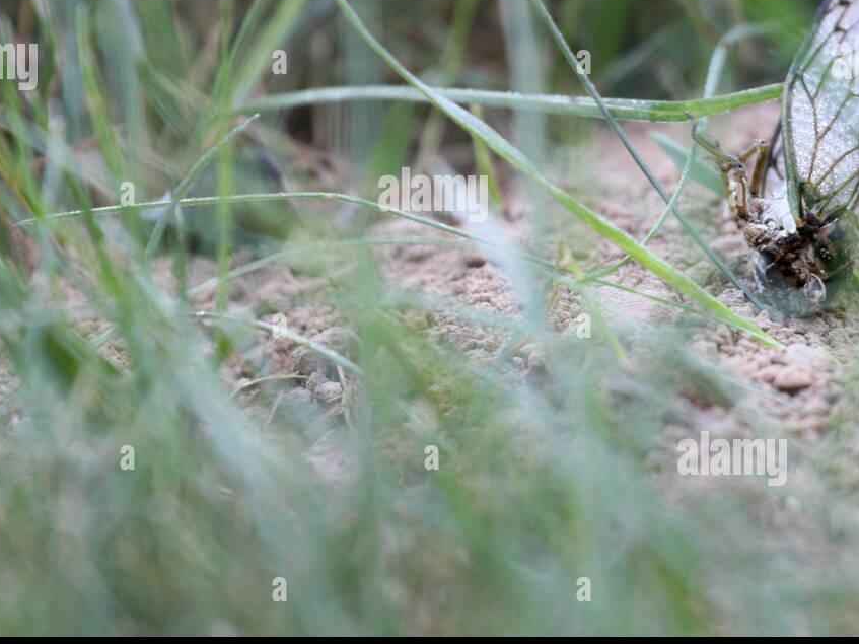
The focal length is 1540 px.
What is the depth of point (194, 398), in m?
0.14
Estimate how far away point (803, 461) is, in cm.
13.3
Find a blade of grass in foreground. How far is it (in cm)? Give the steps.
Pixel: (526, 99)
Edges: (238, 112), (780, 95)
Span in the image = sqrt((780 - 238)^2 + (112 - 95)^2) = 542 px
Actual span ≈ 5.5 cm
Depth = focal length * actual span / span in the image = 1540 * 5.5 / 542 = 15.6 cm
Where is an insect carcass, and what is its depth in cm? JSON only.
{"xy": [822, 143], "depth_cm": 14.8}
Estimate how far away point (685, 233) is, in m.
0.16
